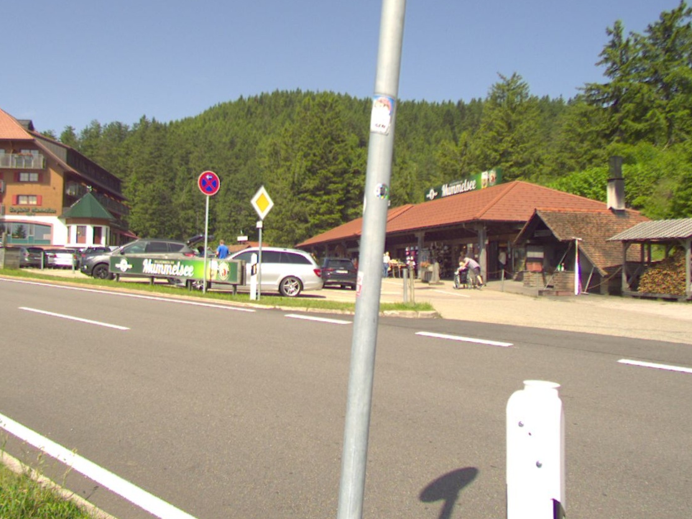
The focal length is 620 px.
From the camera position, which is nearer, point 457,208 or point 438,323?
point 438,323

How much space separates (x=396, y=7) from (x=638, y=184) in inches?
1651

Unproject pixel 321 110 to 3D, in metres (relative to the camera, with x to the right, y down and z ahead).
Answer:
(-3.01, -17.32, 73.72)

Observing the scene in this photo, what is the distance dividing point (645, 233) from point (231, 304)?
17156 mm

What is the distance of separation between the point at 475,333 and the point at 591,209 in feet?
87.2

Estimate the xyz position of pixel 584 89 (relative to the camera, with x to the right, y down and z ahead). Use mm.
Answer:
(24319, -17128, 66825)

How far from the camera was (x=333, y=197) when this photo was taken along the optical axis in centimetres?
7161

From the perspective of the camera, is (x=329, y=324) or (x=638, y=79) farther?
(x=638, y=79)

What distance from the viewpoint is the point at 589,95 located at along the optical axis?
66.5 meters

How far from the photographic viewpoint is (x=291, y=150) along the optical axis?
7479cm

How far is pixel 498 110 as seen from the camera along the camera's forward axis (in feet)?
239

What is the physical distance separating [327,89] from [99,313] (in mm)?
11341

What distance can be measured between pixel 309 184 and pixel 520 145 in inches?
926

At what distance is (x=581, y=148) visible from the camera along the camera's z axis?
3102 inches

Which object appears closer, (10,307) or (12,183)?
(10,307)

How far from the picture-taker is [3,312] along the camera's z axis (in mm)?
11393

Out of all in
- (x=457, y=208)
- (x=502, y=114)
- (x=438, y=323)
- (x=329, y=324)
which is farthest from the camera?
(x=502, y=114)

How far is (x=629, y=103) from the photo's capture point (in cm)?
6490

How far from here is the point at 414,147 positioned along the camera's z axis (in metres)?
1.56

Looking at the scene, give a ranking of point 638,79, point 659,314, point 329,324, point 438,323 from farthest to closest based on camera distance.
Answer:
point 638,79 → point 659,314 → point 438,323 → point 329,324

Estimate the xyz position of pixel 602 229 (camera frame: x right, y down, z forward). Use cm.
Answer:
(1115, -132, 2900)

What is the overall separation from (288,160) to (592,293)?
170 ft

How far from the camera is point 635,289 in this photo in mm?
25542
